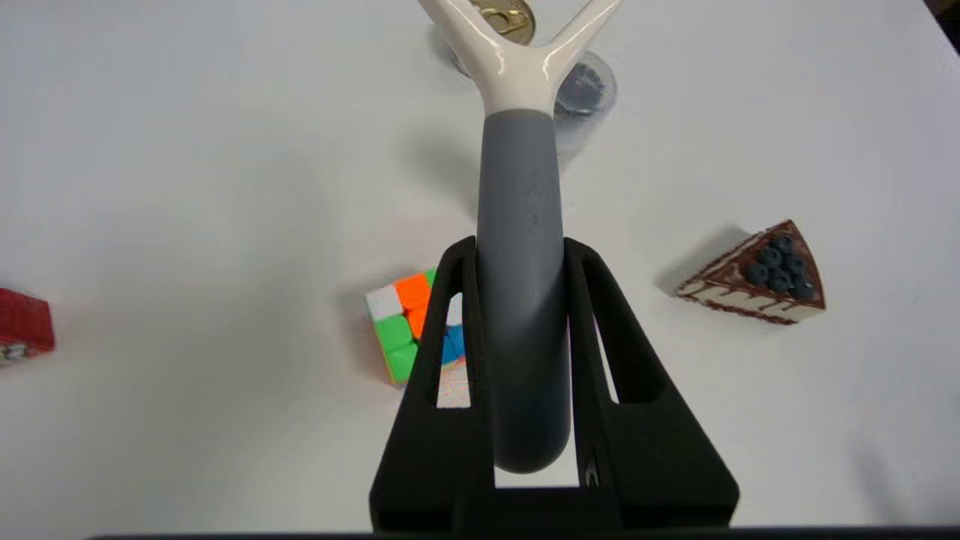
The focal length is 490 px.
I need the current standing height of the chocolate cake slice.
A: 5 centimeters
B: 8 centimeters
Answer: A
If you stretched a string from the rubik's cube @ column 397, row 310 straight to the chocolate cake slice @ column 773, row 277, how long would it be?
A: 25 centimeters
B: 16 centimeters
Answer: A
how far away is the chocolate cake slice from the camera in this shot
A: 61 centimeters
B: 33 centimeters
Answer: B
